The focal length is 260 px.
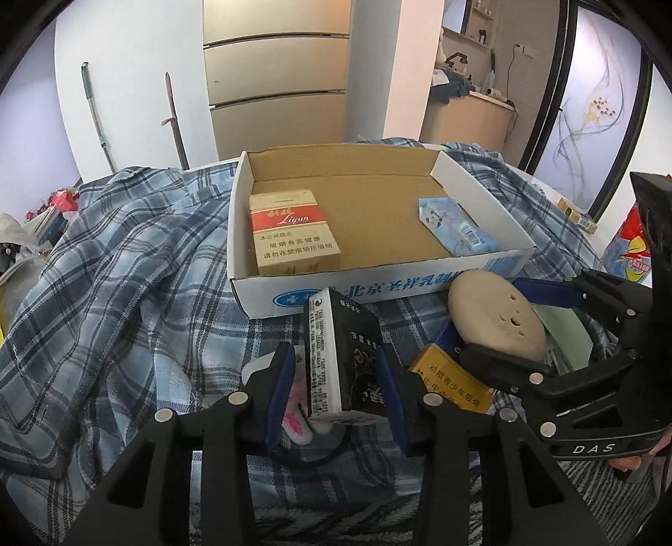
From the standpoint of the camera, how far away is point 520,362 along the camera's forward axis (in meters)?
0.10

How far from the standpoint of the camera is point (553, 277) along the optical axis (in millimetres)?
211

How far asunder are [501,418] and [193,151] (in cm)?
161.4

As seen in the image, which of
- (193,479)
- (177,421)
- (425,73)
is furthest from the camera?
(425,73)

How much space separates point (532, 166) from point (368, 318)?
2141 millimetres

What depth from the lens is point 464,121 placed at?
1144 mm

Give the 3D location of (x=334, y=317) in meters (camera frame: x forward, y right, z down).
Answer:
(0.121, -0.001, 0.016)

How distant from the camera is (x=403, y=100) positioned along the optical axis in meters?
0.98

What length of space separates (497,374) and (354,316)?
0.08m

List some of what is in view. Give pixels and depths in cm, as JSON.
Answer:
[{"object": "plaid cloth", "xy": [126, 252], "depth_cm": 16.2}, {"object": "red-and-tan pack", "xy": [290, 231], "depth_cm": 17.9}, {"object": "cardboard box", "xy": [380, 290], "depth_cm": 16.2}, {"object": "black pack", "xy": [345, 357], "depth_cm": 11.1}, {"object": "blue tissue packet", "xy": [454, 227], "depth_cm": 20.2}]

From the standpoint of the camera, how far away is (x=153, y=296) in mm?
150

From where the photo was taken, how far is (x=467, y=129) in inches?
47.26

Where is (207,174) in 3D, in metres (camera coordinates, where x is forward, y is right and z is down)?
(0.271, -0.159, -0.135)

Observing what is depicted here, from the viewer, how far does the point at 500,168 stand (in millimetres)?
280

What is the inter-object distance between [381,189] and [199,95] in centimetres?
133.2

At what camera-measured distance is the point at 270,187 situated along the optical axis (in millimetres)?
259

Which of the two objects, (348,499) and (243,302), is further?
(243,302)

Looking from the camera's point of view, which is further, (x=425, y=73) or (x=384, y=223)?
(x=425, y=73)
